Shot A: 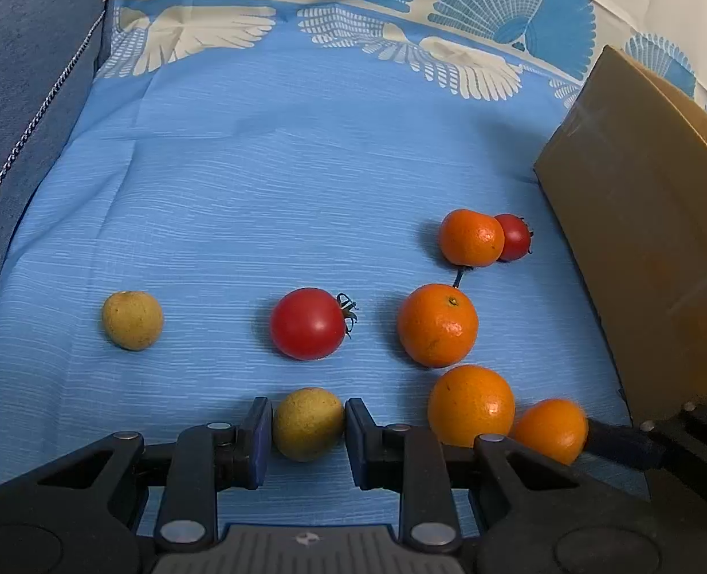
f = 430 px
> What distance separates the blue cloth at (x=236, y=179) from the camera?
Its depth is about 9.3 inches.
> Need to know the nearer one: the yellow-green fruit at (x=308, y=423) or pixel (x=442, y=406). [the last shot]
The yellow-green fruit at (x=308, y=423) sits closer.
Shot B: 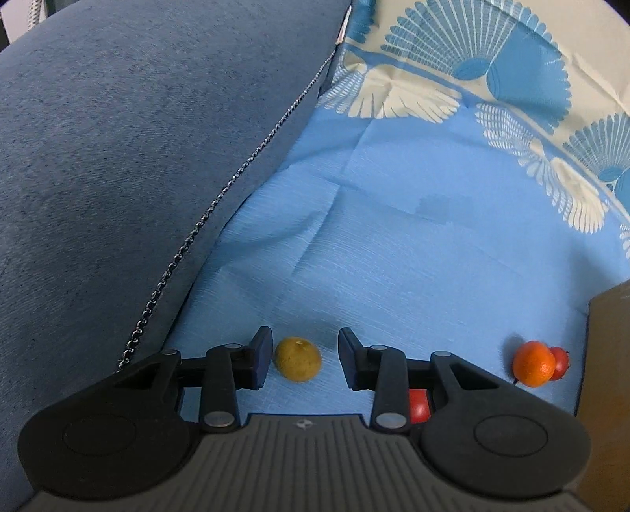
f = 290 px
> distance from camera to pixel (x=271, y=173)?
Somewhere near 9.3 inches.
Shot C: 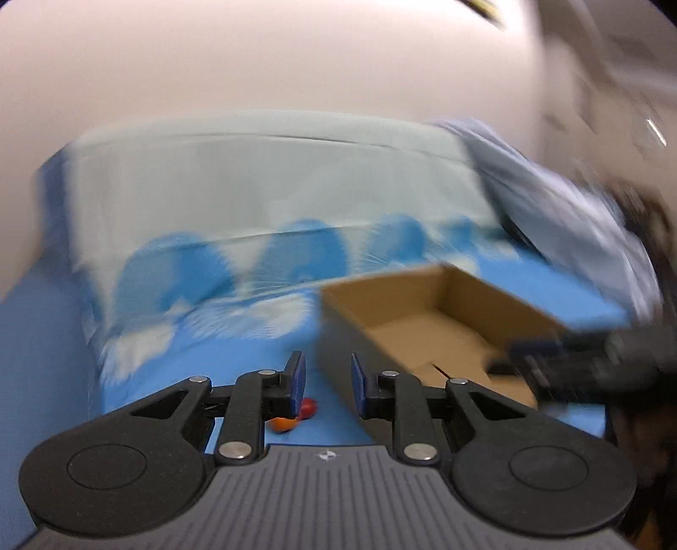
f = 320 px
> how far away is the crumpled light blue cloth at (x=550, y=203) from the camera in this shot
It's about 35.8 inches away.
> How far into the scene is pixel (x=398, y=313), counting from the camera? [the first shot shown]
I'd say 7.8 inches.
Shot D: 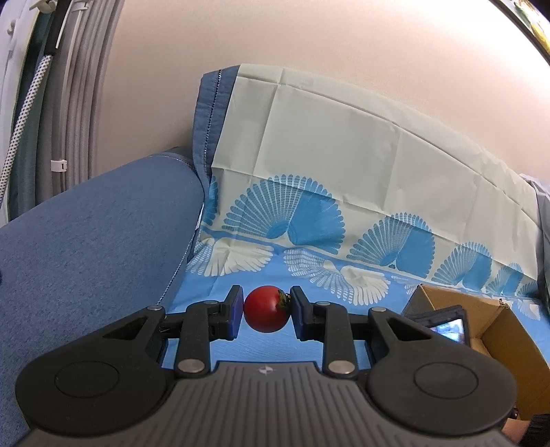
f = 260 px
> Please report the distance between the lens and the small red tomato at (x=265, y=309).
Estimated at 5.3 inches.
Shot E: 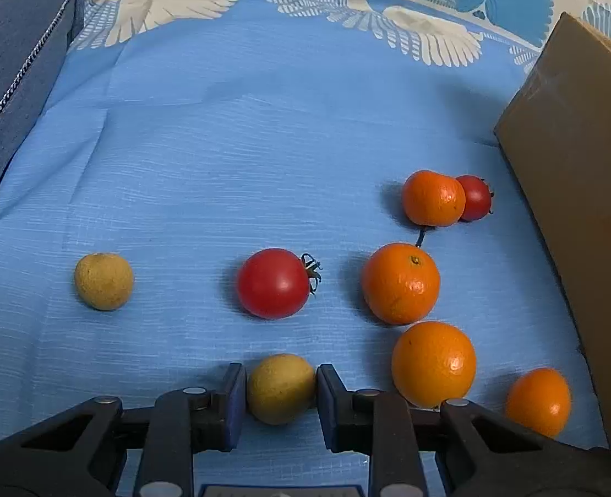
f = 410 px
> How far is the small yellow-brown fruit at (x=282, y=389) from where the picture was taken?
5.3 inches from the camera.
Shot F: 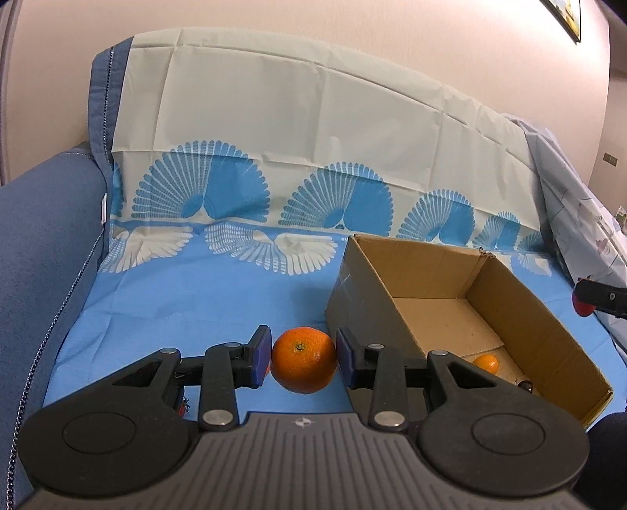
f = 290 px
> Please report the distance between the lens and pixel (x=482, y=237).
I'd estimate 31.0 inches.
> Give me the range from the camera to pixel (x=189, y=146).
About 18.8 inches.
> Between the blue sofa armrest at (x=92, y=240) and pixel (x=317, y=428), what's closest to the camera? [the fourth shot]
Pixel (x=317, y=428) is nearer.
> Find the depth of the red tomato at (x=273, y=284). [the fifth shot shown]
6.7 inches.
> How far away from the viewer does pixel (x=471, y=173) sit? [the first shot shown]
I'd say 12.1 inches.
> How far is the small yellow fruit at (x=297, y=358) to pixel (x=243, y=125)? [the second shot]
Around 5.7 inches, point to point.
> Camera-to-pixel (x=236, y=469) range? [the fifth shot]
I'd say 5.6 inches.
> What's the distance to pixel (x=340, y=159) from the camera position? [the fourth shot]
21.2 inches.
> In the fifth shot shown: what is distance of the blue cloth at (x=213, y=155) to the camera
9.2 inches from the camera.
